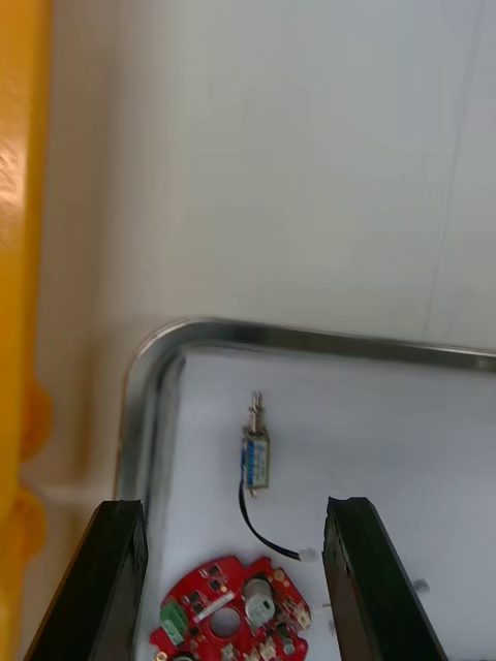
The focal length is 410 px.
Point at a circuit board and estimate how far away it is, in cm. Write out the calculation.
Pixel: (228, 620)
Opposite edges: (161, 608), (308, 608)
Size in the image = 308 - 161 = 147 px
Real size ~ 8.7 cm
Depth = focal length * real size / size in the image = 410 * 8.7 / 147 = 24.3 cm
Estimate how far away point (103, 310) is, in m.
0.218
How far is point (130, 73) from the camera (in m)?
0.205
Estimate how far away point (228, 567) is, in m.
0.239
